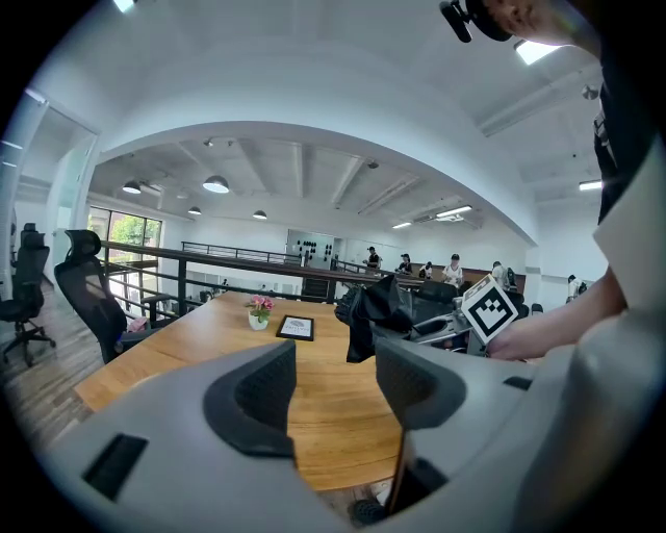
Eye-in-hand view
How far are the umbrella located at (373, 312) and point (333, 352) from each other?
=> In the real scene, the umbrella located at (373, 312) and point (333, 352) are separated by 39 centimetres, point to point.
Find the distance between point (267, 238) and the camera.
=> The camera's distance to point (267, 238) comes out to 580 centimetres.
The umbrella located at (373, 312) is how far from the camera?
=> The photo places the umbrella located at (373, 312) at a depth of 24 centimetres.
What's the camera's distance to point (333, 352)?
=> From where the picture was taken, point (333, 352) is about 53 centimetres away.
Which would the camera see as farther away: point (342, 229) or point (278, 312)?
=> Comparing how far point (342, 229) and point (278, 312) are from the camera, the farther is point (342, 229).
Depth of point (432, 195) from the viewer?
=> The z-distance from the camera to point (432, 195) is 399 centimetres.
